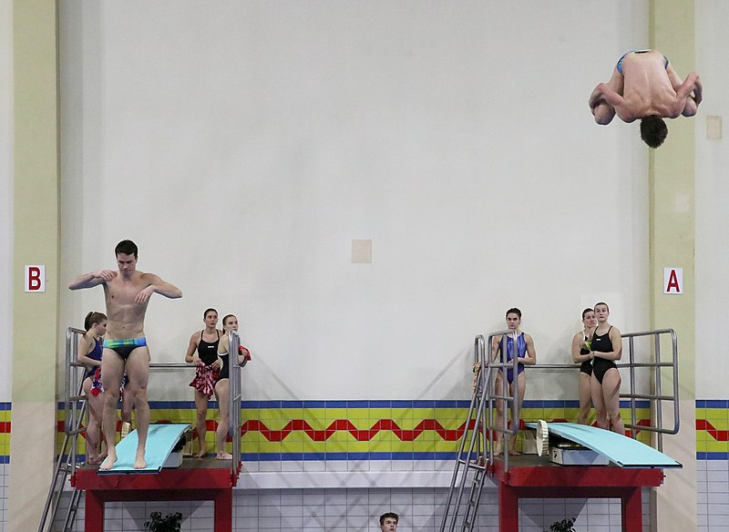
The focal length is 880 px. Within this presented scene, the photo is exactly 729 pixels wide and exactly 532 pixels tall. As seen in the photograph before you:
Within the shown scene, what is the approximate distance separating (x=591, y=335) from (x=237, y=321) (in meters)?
3.69

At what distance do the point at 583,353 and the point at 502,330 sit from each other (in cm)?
89

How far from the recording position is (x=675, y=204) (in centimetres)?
952

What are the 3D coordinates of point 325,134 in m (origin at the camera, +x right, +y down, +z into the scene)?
(-0.42, -1.42, 9.55)

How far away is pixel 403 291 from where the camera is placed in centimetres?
951

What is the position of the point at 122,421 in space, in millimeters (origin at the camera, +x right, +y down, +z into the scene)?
(-2213, 1421, 8078)

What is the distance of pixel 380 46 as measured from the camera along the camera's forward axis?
9.65 m

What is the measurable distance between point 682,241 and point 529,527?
11.4 feet

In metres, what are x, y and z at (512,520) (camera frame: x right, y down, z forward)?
(1.33, 2.28, 7.91)

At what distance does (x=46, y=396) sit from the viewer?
9047mm

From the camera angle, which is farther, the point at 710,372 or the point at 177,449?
the point at 710,372

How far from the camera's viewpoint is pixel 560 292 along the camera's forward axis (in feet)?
31.4

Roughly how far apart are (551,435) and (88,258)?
16.6ft

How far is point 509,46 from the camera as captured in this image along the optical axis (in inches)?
382

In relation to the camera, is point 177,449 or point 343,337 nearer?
point 177,449

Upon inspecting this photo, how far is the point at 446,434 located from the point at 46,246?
15.2 ft

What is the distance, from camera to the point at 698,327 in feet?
31.2

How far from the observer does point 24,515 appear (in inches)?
351

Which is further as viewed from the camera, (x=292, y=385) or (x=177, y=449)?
(x=292, y=385)

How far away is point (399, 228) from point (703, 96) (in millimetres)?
3633

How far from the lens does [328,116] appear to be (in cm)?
957
